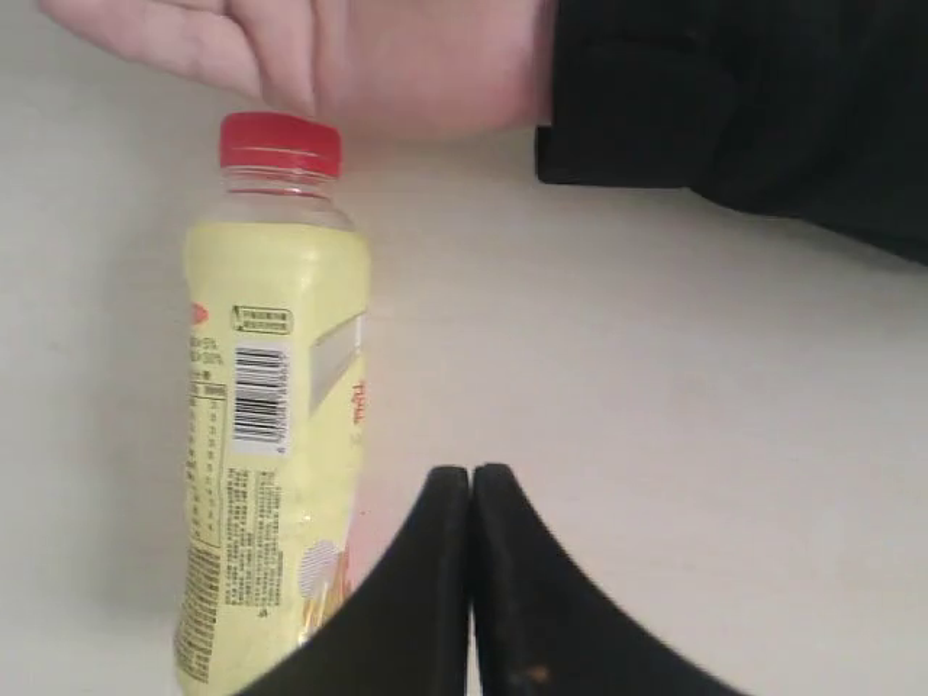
Of right or left, which half of the picture contains the dark sleeve near (777, 108)?
A: left
B: right
Answer: B
Choose false or true: the dark sleeve near (777, 108) is to the left of the yellow bottle near (279, 264).
A: false
B: true
Answer: A
For someone facing the lens head-on, which arm, left or right, could reach the yellow bottle near (279, 264) without crossing their body?
A: left
B: right
Answer: B
